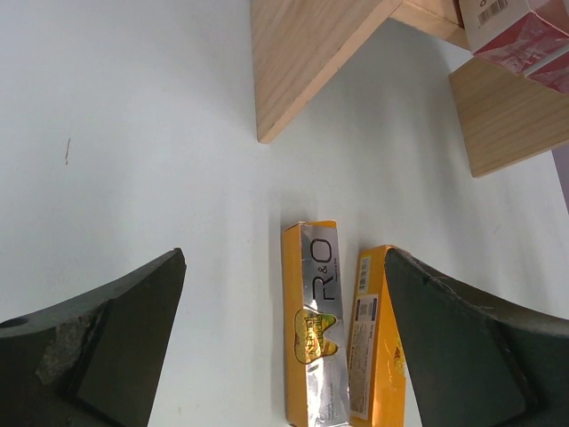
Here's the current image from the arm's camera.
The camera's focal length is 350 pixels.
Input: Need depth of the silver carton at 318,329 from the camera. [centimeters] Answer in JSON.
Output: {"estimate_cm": 32.9}
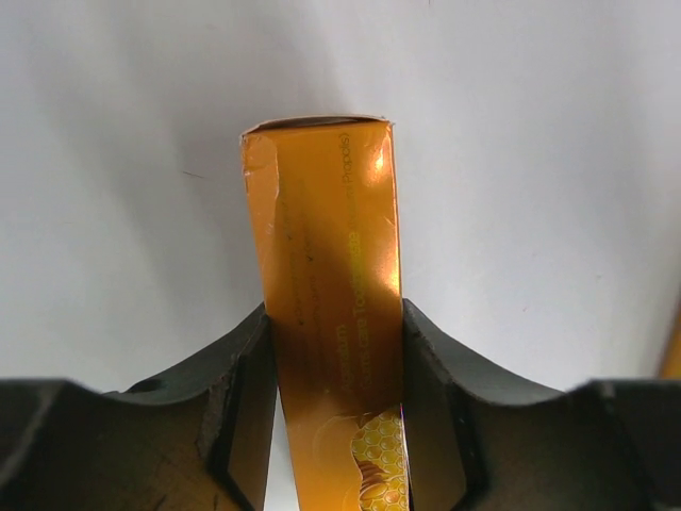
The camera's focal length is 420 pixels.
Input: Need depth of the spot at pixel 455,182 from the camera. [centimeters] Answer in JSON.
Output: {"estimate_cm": 18.4}
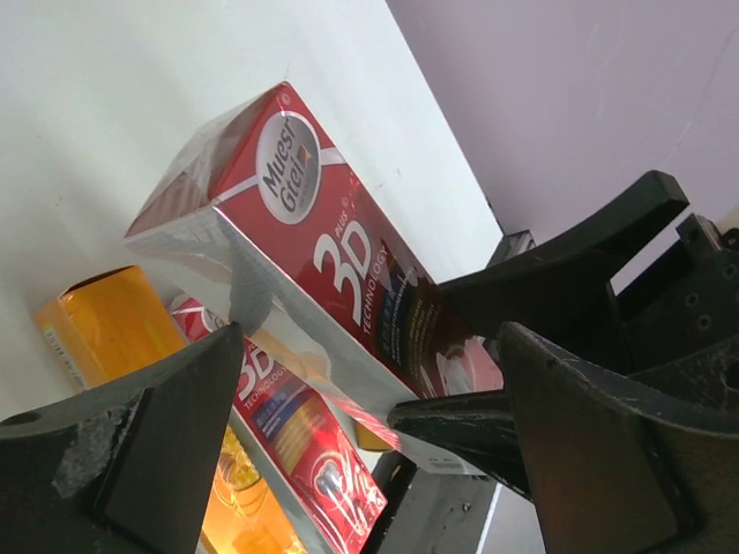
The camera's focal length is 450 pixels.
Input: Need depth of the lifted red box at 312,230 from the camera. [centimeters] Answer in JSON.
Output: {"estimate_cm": 13.9}
